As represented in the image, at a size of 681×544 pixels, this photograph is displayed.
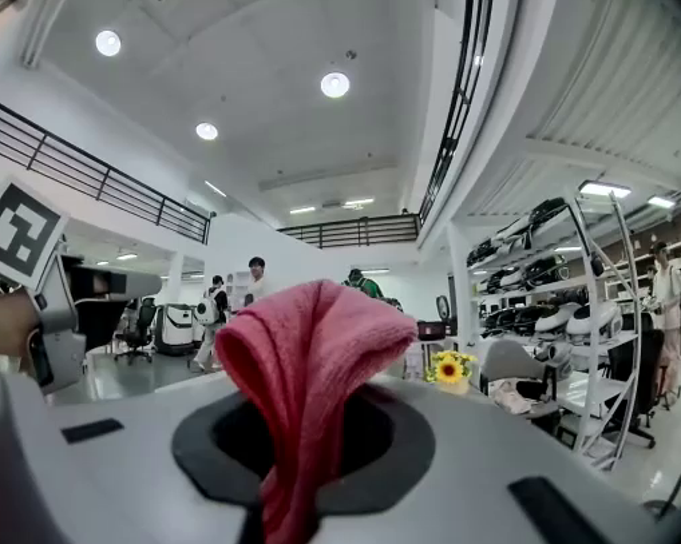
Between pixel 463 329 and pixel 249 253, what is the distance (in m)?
4.275

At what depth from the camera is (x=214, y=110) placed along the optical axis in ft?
11.447

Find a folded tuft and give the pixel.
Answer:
[309, 373]

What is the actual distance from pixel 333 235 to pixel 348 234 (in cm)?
42.6

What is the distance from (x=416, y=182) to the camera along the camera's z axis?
556.5cm

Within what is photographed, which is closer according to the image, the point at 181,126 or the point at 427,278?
the point at 181,126

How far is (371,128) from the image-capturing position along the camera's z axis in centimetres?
477.6

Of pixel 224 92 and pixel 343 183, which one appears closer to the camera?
pixel 224 92

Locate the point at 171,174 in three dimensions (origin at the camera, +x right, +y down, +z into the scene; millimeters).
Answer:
(-4460, -2662, 3955)

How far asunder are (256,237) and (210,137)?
8.688ft

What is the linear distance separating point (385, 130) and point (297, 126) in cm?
238.8

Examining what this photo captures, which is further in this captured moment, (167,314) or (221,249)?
(221,249)

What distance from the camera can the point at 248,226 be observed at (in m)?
4.372

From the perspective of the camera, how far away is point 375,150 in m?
5.536

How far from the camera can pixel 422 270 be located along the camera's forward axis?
6.111 metres

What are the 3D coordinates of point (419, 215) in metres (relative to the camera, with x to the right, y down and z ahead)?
(2.209, -1.536, 5.394)

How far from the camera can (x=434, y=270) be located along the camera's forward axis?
19.963 feet

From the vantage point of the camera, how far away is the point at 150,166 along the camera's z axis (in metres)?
3.301
